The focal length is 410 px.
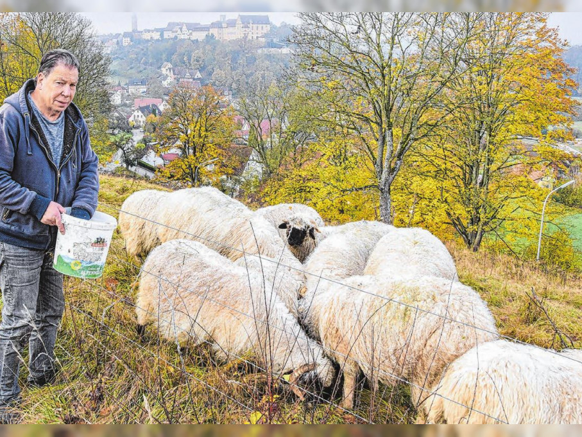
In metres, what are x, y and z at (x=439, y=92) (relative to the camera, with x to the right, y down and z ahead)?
(5.22, -4.43, 15.11)

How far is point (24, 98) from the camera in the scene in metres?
2.53

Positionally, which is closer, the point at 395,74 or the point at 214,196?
the point at 214,196

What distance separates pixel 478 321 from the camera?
4252mm

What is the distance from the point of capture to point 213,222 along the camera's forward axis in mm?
6978

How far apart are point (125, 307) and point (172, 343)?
2.55 ft

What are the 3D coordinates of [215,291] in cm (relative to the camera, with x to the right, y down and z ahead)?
(-85, 81, 455)

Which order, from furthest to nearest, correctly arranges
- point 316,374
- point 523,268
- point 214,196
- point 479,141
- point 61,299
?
point 479,141, point 523,268, point 214,196, point 316,374, point 61,299

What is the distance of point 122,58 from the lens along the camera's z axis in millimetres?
31794

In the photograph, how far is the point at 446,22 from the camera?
1468 cm

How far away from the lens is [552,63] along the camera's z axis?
16.9 m

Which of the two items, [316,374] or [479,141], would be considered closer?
[316,374]

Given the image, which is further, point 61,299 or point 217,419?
point 61,299

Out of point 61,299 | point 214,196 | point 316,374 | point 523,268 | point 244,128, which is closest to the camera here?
point 61,299

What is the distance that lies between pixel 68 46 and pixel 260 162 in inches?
589

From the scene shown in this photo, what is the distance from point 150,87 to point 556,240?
36.2 m

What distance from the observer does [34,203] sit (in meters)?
2.47

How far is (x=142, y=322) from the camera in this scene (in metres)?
4.43

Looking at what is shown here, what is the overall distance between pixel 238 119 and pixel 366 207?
65.8ft

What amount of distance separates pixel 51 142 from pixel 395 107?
1541 cm

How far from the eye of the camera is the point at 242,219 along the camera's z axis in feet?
23.0

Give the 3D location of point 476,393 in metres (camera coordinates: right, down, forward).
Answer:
(1.42, 1.35, 3.32)

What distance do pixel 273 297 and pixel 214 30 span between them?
24669 mm
